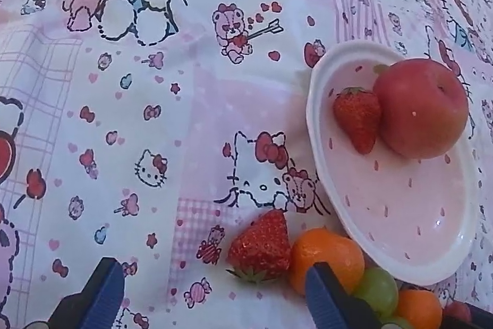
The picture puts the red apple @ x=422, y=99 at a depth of 191 millimetres.
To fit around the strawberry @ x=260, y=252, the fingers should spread 33 millimetres.
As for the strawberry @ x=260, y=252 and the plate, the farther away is the plate.
